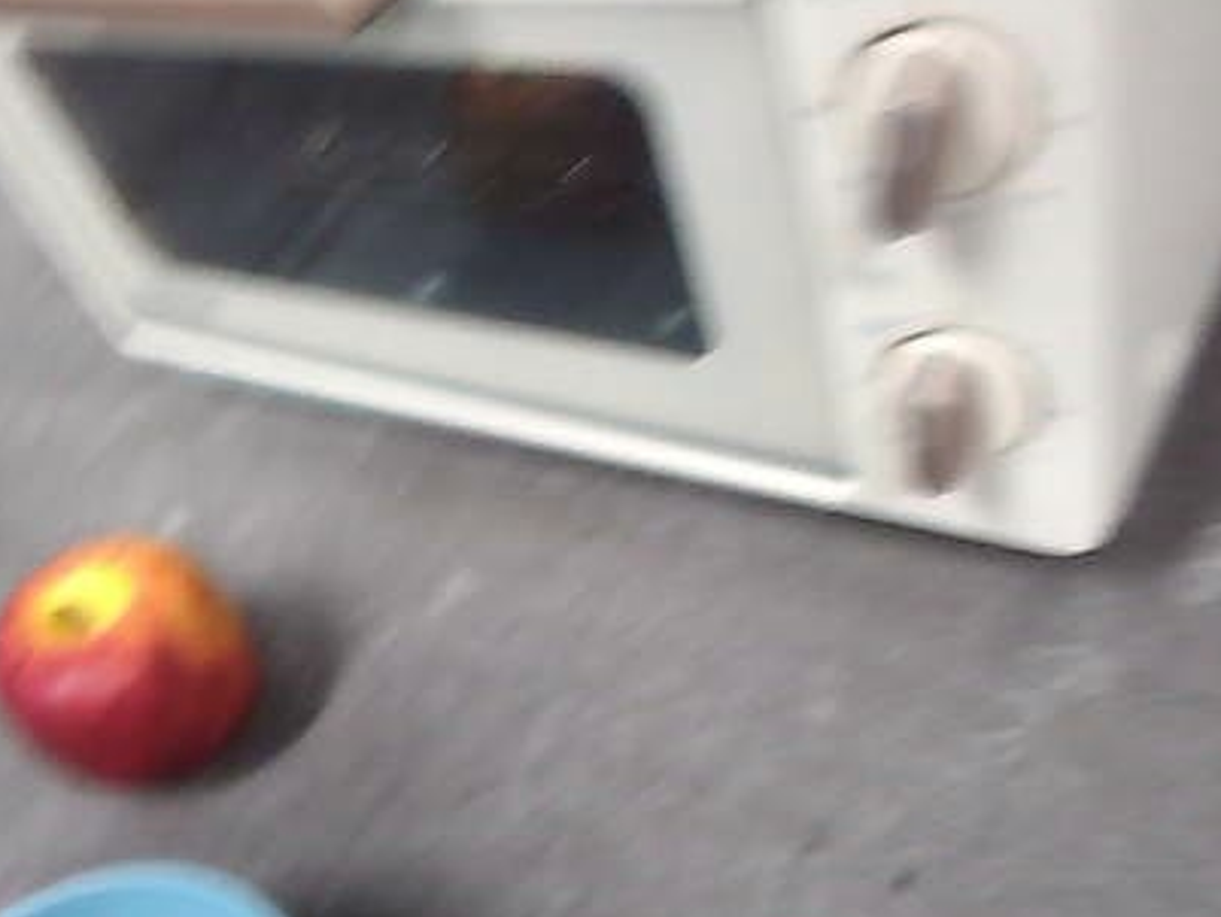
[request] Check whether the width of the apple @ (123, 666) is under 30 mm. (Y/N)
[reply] N
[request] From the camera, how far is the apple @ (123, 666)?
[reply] 37.9 cm
